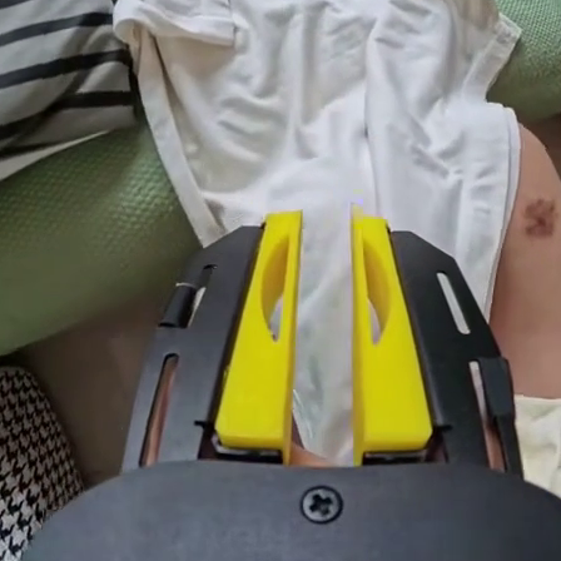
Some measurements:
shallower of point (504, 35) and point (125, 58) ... point (125, 58)
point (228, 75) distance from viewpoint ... 30 centimeters
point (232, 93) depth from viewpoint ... 30 centimeters
